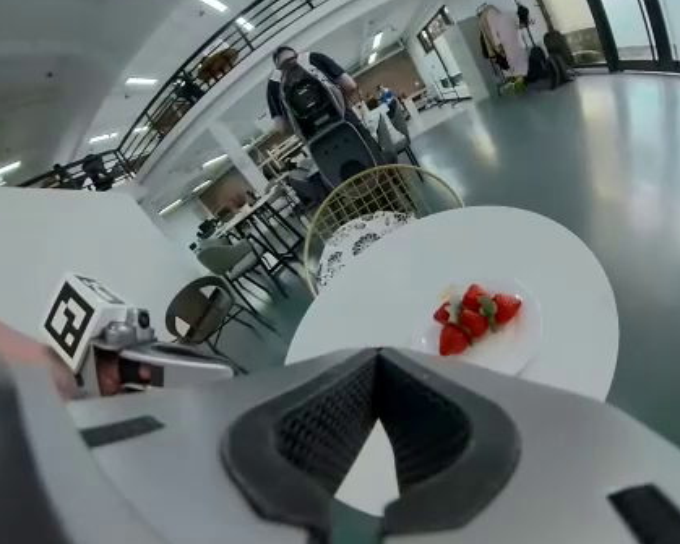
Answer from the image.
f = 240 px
- Range to the plate at (512, 345)? Reply in plain English.
- Around 0.7 feet.
- What's the spatial distance between the plate at (512, 345) and point (226, 124)? Reply in plain English.
- About 18.6 feet.
- Could you tell me how far apart point (340, 104) and point (211, 252) really are? Reply in plain English.
- Somewhere around 5.1 feet.
